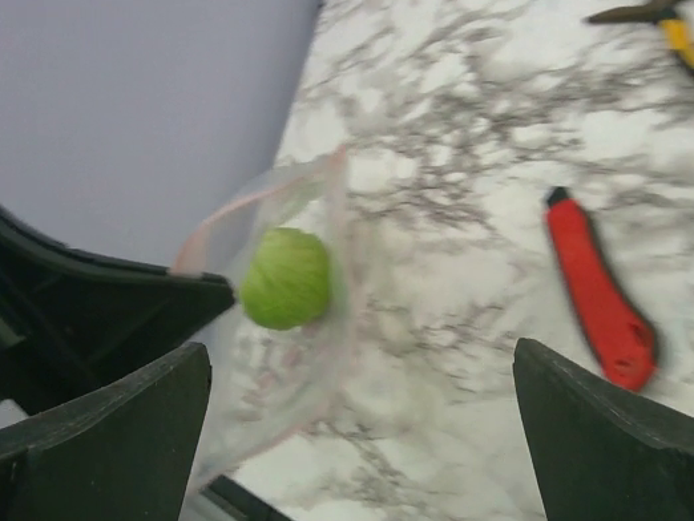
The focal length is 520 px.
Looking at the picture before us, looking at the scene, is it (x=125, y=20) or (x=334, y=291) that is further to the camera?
(x=125, y=20)

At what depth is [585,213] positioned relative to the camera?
1.135 feet

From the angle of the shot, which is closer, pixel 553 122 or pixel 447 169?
pixel 553 122

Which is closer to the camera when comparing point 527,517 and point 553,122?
point 527,517

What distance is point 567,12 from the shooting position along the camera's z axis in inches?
16.99

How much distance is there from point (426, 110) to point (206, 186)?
0.325 metres

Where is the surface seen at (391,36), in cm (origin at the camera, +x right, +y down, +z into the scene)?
(5.2, -25.7, 60.9)

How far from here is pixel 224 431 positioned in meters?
0.597

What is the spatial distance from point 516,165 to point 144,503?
381mm

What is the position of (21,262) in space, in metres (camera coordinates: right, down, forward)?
(-0.135, 0.001, 0.226)

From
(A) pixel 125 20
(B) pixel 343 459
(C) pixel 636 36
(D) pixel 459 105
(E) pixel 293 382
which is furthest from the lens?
(A) pixel 125 20

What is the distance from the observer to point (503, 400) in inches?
14.15

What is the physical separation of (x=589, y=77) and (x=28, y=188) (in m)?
0.559

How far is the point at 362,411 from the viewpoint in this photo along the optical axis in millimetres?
454

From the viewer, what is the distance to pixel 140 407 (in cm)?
10.7

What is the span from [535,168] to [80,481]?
0.388 metres

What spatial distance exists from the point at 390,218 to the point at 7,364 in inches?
13.94

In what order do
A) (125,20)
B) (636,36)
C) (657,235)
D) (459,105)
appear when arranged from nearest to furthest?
(657,235) < (636,36) < (459,105) < (125,20)

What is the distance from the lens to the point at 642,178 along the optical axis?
338 millimetres

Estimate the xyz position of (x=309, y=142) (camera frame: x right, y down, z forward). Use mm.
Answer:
(-46, -146, 665)

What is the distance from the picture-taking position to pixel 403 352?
441 mm

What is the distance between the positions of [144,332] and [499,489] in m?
0.248

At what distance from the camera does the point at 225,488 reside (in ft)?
1.849
